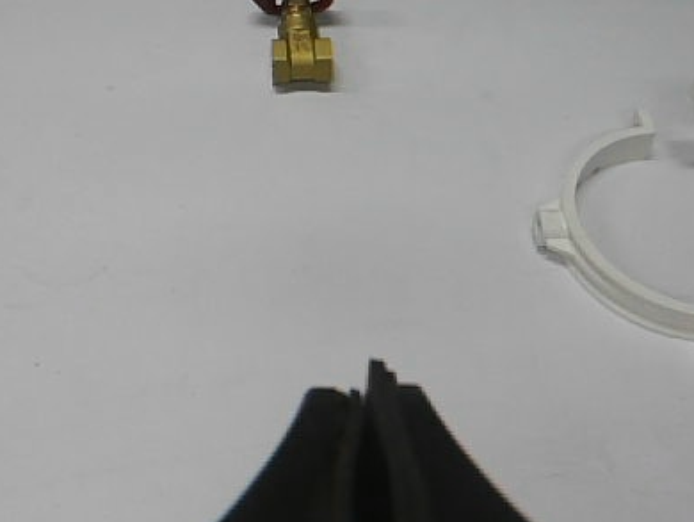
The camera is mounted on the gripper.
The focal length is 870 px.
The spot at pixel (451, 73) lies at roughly 20.0 in from the camera.
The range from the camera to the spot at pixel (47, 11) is 20.6 in.
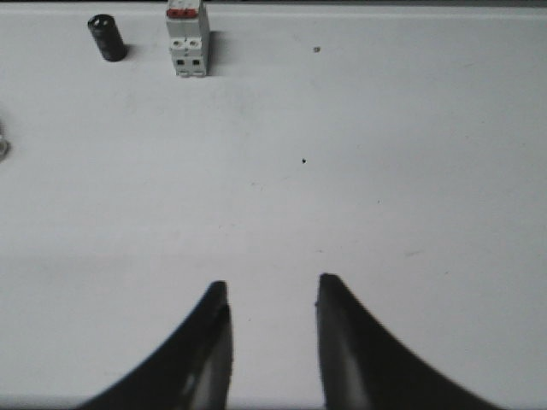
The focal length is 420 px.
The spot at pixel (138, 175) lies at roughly 16.7 in from the camera.
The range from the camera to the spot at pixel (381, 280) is 14.5 in.
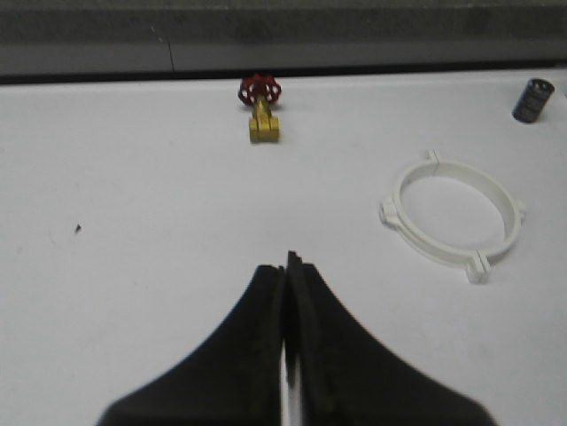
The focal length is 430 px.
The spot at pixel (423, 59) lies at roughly 23.6 in from the camera.
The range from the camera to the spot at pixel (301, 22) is 20.4 in.
